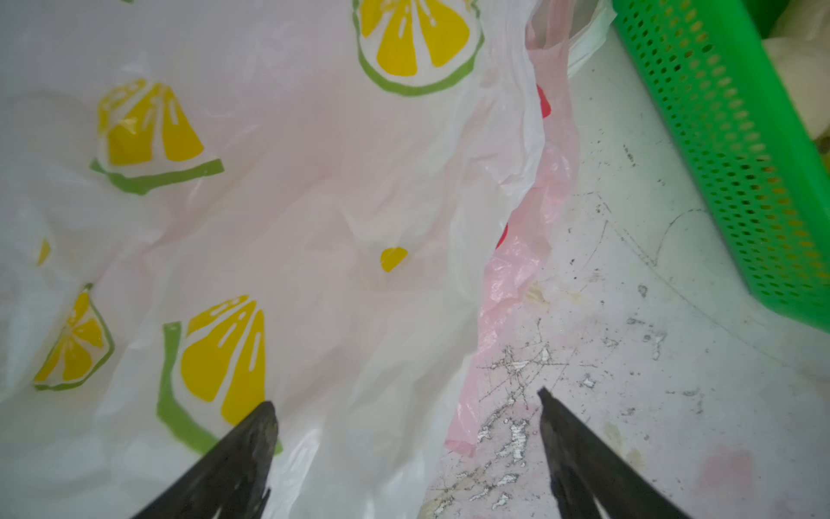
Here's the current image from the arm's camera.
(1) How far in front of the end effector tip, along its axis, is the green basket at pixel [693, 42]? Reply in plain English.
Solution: Projected onto the approach axis, the distance from the fingertips to the green basket at pixel [693, 42] comes to 15.2 centimetres.
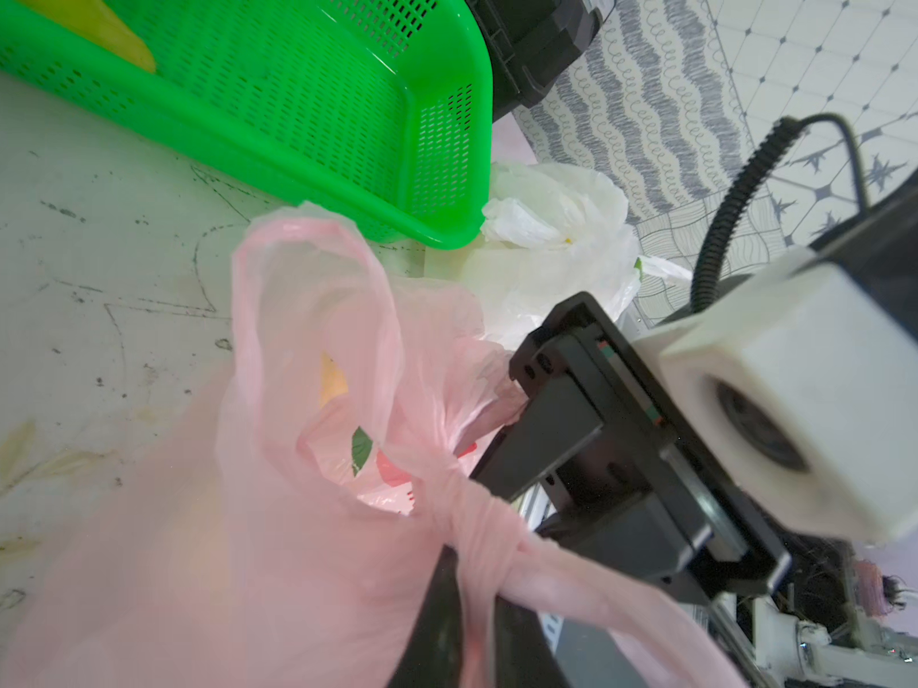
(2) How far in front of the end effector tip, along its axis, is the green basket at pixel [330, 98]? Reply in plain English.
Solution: Projected onto the approach axis, the distance from the fingertips to the green basket at pixel [330, 98] comes to 36.5 centimetres.
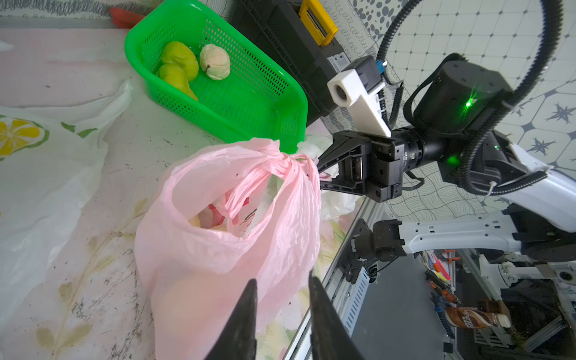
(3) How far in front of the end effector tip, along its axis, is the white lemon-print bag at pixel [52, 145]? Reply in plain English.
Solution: Projected onto the approach axis, the distance from the fingertips to the white lemon-print bag at pixel [52, 145] comes to 18.0 centimetres.
